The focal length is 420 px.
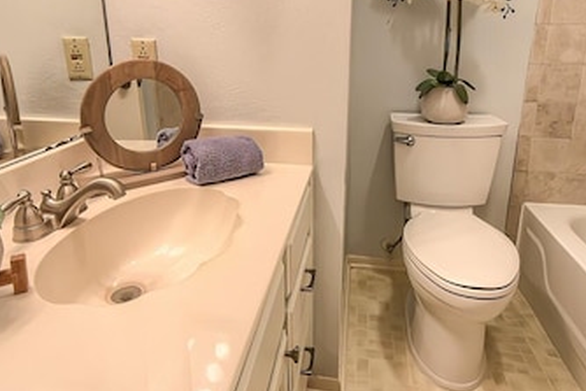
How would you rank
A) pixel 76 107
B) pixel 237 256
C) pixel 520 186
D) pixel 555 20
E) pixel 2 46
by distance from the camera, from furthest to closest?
pixel 520 186 → pixel 555 20 → pixel 76 107 → pixel 2 46 → pixel 237 256

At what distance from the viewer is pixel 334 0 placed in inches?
38.3

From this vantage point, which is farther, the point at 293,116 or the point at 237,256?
the point at 293,116

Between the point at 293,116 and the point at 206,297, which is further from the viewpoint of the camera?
the point at 293,116

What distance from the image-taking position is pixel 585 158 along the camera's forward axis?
5.45ft

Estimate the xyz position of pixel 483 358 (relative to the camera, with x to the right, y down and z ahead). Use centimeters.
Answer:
(70, 57, 156)

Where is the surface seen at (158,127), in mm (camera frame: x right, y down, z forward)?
(-364, -201, 1159)

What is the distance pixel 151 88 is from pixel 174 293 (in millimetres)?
676

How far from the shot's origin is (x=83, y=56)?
1.06 meters

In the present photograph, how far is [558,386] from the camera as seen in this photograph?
4.84 ft

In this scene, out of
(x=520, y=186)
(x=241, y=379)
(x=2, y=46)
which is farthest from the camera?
(x=520, y=186)

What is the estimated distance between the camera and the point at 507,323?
5.75ft

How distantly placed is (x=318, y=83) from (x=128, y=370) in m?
0.78

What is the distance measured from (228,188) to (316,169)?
287 mm

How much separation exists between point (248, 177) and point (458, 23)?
3.43ft

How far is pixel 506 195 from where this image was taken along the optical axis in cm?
181

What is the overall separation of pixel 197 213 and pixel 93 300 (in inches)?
10.7

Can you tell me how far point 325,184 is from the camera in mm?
1209

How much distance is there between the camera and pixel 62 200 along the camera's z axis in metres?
0.85

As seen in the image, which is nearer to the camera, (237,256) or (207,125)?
(237,256)

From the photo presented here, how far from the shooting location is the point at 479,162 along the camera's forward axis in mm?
1546

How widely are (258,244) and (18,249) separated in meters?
0.40

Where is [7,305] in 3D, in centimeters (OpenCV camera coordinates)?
(-39, 14, 64)
